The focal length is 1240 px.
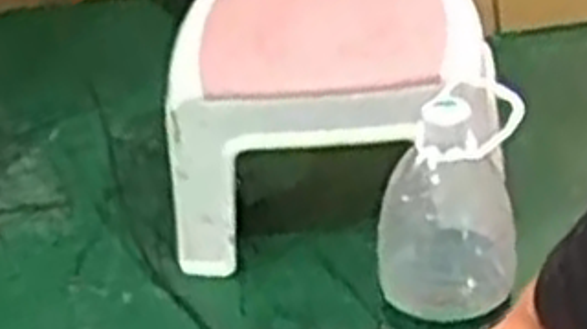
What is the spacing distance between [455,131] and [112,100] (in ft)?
2.081

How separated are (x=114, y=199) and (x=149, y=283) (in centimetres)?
13.3

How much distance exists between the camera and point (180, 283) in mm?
1217

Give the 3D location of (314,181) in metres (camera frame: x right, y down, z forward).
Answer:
(0.023, 0.018, 1.338)

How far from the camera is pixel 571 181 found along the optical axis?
1.463 meters

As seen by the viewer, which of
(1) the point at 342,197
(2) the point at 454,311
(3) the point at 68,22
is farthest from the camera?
(3) the point at 68,22

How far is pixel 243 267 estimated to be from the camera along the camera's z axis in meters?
1.212

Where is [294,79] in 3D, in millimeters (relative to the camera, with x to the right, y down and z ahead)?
(1, -79, 1164)

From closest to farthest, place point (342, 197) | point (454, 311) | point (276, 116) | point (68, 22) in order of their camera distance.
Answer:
point (454, 311) < point (276, 116) < point (342, 197) < point (68, 22)

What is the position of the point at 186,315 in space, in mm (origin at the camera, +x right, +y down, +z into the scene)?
(-102, 143, 1180)

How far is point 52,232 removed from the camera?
1292 millimetres

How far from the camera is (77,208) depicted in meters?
1.312

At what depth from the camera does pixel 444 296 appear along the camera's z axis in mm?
946

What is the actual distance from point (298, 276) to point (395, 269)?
257 millimetres

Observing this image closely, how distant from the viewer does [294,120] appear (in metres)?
1.122

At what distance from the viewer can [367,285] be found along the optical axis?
115.9cm

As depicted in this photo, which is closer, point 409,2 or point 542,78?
point 409,2

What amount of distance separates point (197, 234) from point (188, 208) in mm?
35

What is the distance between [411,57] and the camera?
1.187 metres

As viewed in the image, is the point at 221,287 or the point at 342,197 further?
the point at 342,197

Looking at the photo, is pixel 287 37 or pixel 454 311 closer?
pixel 454 311

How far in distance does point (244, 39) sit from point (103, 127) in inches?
10.70

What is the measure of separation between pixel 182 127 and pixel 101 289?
204mm
